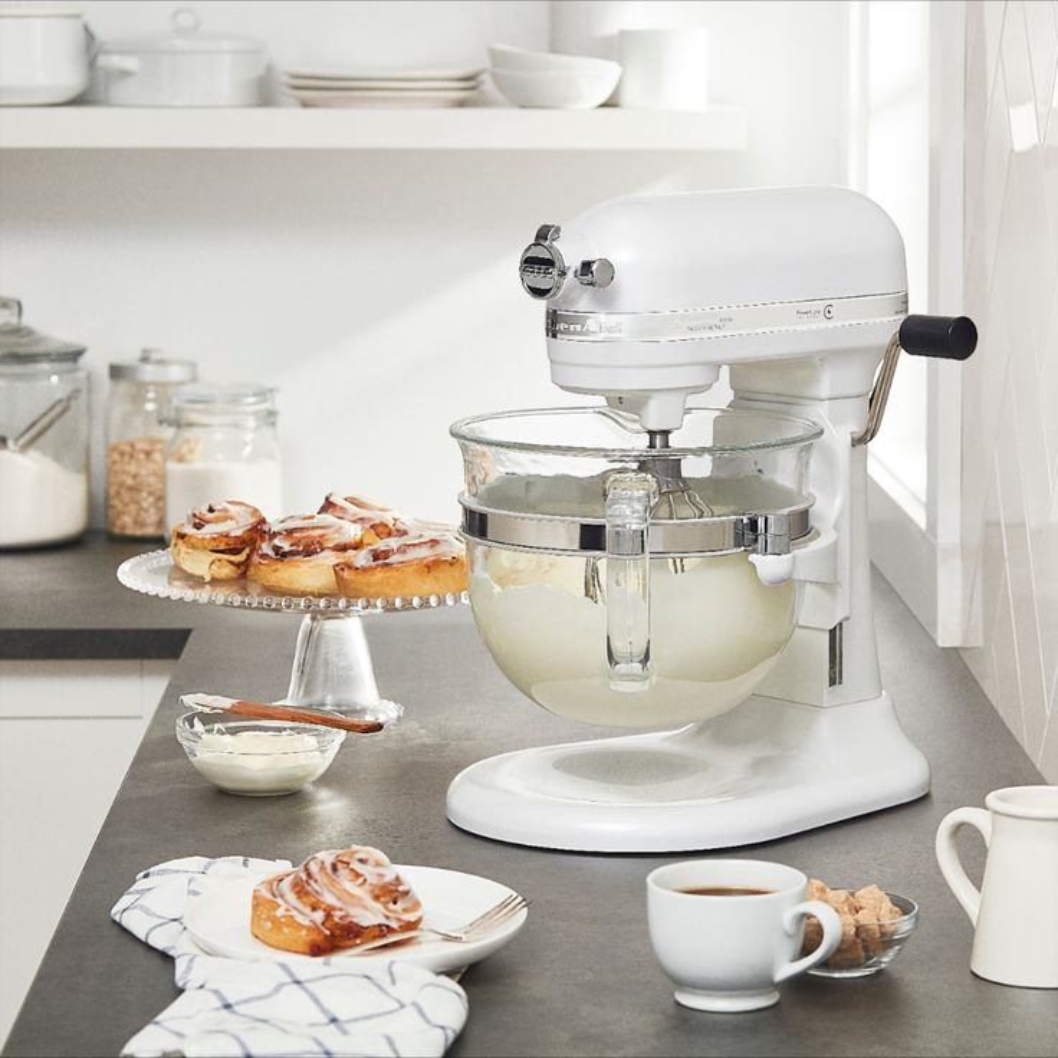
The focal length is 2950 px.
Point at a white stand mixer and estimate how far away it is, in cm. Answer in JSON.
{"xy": [781, 361], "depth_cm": 202.8}
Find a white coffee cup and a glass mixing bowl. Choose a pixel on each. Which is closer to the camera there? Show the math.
White coffee cup: pixel (733, 930), depth: about 164.7 cm
Glass mixing bowl: pixel (633, 555), depth: about 183.1 cm
Compare the depths: 164.7 < 183.1
Closer: white coffee cup
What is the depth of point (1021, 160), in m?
2.28
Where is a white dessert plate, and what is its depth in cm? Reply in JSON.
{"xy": [431, 953], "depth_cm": 169.8}
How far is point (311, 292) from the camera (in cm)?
329.3
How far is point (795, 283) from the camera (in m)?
1.96
